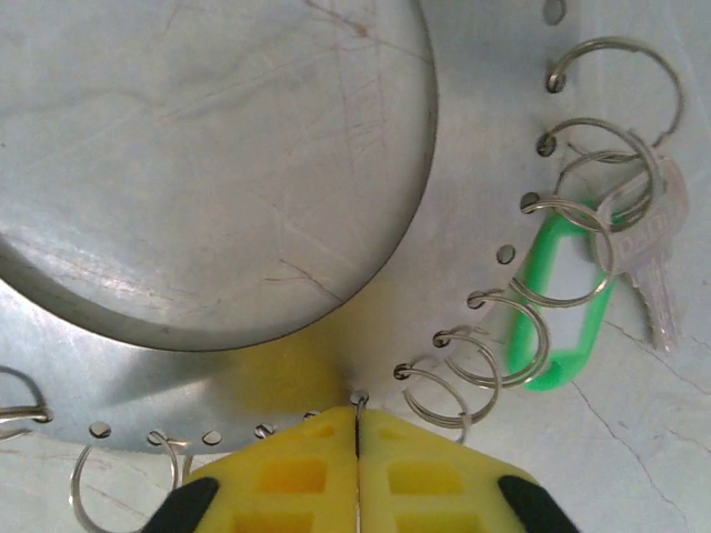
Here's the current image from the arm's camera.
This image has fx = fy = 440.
Estimate how far from the lens the point at x=30, y=368 is. Measure in centimetres. Round it. Leave out the unit.
9

distance camera the green key at x=537, y=375
Measure in centimetres. Round it. Leave out the unit.
10

Taking depth into account, what's the distance between the green key at x=537, y=375 and the point at x=134, y=496? Measure in centimetres. Round it. Leave out the unit.
10

